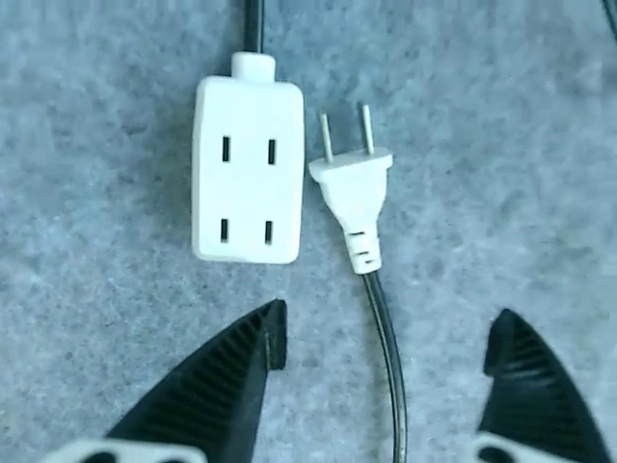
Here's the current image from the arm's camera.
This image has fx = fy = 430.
> delta depth the surface at (506, 285) vs the surface at (182, 231) in m? Answer in a sentence.
The surface at (506, 285) is more remote from the camera than the surface at (182, 231) by 0.020 m.
> Is it the case that the surface at (97, 326) is closer to the camera than the surface at (309, 445)? Reply YES or NO.
YES
> Need the farther of the surface at (351, 423) and the surface at (52, 192) from the camera. Answer in a sentence.
Measured from the camera, the farther of the surface at (351, 423) and the surface at (52, 192) is the surface at (351, 423).
> Estimate the camera's range to the surface at (198, 72). Measure in m. Answer in a sentence.
The surface at (198, 72) is at a depth of 0.119 m.
> Between the surface at (351, 423) and the surface at (182, 231), what's the distance in m? Answer in a sentence.
The real-world distance between the surface at (351, 423) and the surface at (182, 231) is approximately 0.095 m.
